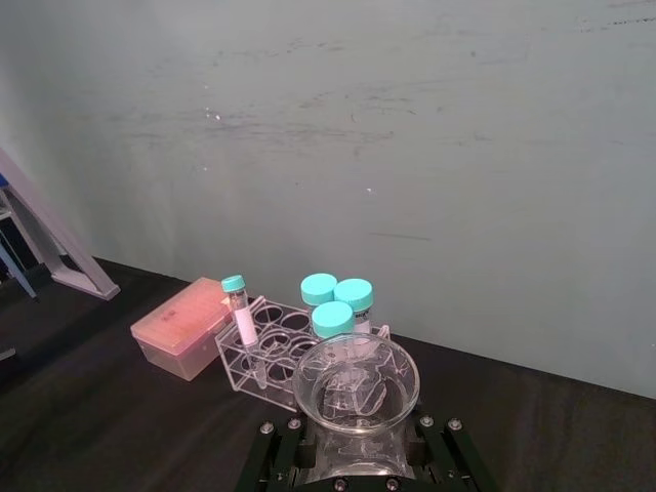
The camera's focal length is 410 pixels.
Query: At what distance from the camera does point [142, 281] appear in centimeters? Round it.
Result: 66 centimetres
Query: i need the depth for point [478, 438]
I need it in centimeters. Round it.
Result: 35 centimetres
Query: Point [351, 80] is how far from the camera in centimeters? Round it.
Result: 63 centimetres
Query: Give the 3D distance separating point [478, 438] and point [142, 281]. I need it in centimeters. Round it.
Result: 54 centimetres
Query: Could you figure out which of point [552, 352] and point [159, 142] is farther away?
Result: Point [159, 142]
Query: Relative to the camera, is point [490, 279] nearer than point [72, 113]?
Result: Yes
